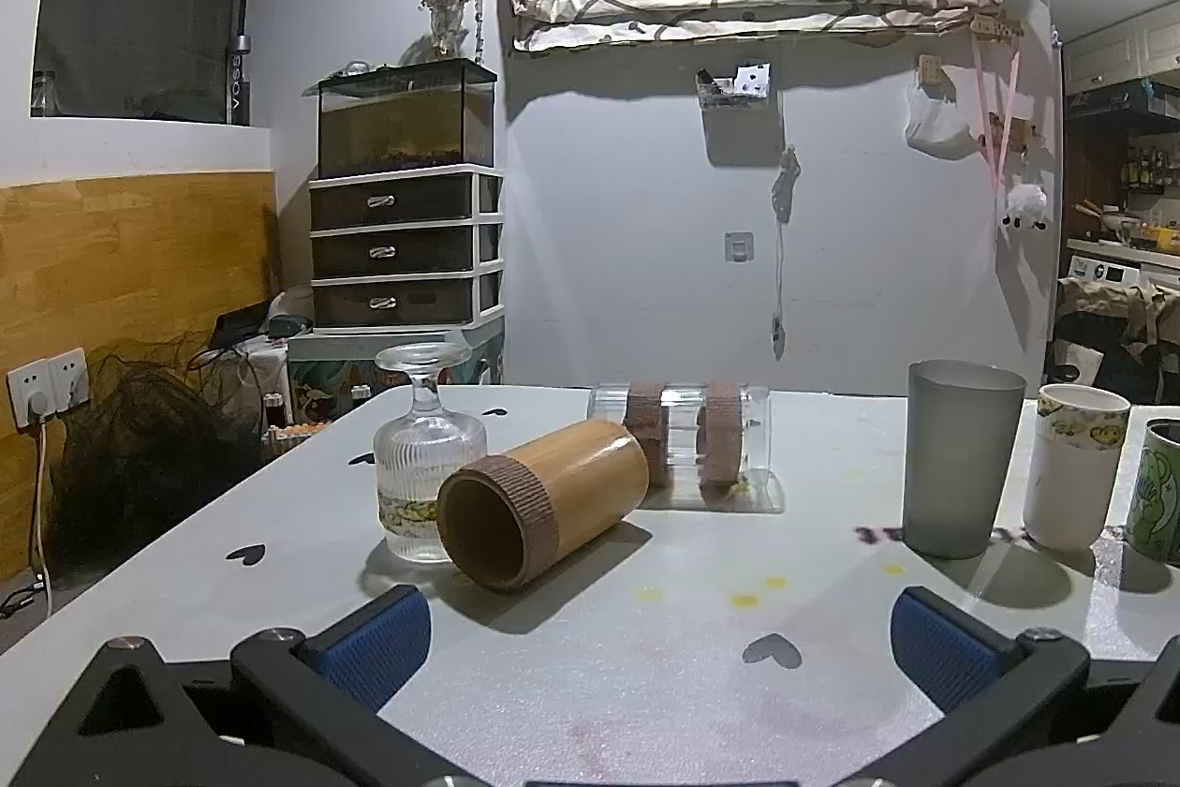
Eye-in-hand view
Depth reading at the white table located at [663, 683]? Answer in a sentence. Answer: The range from the camera to the white table located at [663, 683] is 300 mm.
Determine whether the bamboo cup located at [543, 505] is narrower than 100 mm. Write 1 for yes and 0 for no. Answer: 1
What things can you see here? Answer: I can see cups, glasses, a white table, a drawer unit with a glass tank on top, wall sockets and a gripper.
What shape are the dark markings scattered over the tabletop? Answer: Mostly hearts
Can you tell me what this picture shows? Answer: A two-fingered gripper with blue pads reaches over a white table holding several cups and glasses, in a home with a glass tank on a drawer unit and a kitchen area off to the right.
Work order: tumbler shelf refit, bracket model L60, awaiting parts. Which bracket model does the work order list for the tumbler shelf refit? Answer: The work order lists bracket model L60.
